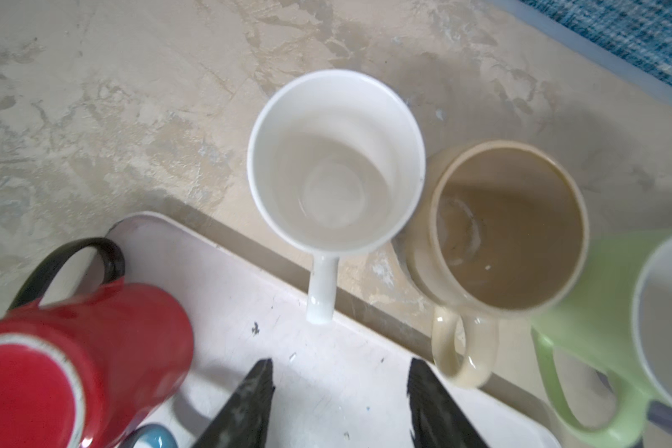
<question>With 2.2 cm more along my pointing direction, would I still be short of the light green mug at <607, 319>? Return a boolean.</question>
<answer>True</answer>
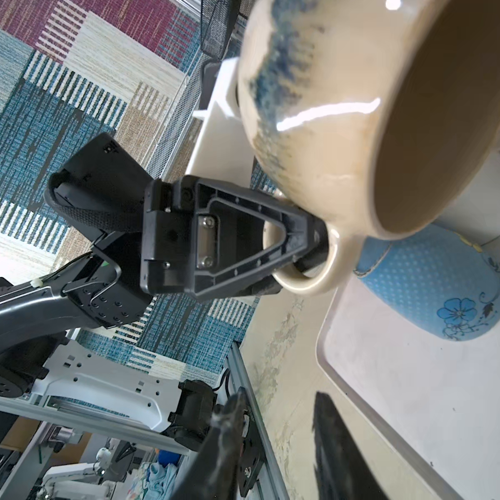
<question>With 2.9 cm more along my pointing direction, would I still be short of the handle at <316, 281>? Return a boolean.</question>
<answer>True</answer>
